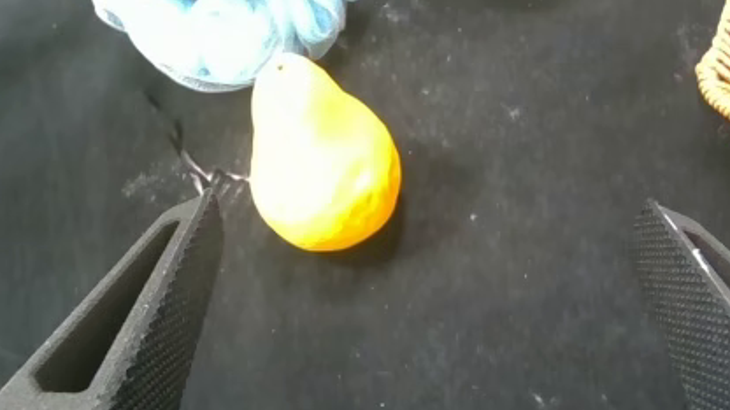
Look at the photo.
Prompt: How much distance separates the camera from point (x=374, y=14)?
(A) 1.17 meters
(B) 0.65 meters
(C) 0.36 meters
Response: C

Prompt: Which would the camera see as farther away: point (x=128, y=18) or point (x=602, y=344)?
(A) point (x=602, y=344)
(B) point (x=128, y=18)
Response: B

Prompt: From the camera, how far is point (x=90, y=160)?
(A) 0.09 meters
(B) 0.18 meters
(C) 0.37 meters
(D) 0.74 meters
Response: C

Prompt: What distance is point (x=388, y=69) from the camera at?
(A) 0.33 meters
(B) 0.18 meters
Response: A

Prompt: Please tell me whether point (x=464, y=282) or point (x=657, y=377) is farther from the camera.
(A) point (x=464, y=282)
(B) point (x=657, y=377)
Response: A

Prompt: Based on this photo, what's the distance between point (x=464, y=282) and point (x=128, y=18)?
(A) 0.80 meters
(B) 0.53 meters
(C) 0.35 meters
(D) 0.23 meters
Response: D

